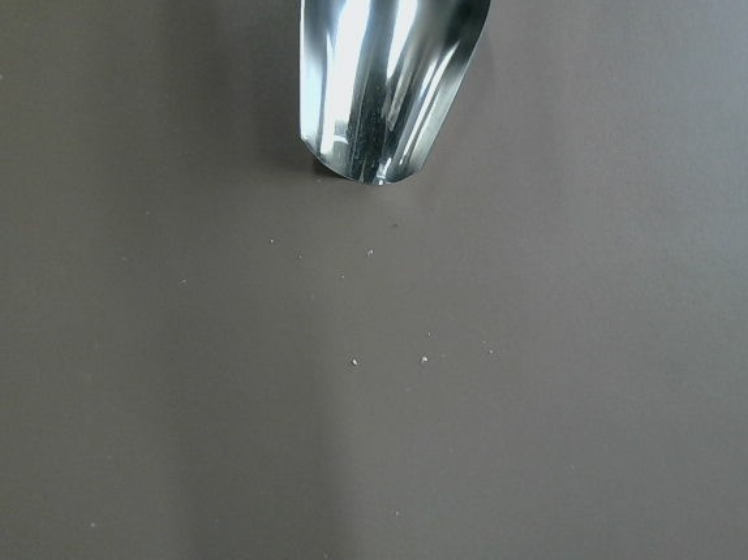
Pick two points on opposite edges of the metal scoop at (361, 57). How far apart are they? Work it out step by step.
Physical span: about 8.8 cm
Endpoints: (301, 57), (469, 59)
Apparent span = sqrt((469 - 301)^2 + (59 - 57)^2) = 168 px
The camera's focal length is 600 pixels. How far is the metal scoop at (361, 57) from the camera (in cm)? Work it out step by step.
Depth = focal length * physical span / apparent span = 600 * 8.8 / 168 = 31.4 cm
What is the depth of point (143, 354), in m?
0.342
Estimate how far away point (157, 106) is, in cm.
34.5
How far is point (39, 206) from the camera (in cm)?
34.3
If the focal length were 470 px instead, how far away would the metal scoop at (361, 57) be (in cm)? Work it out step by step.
Depth = focal length * physical span / apparent span = 470 * 8.8 / 168 = 24.6 cm
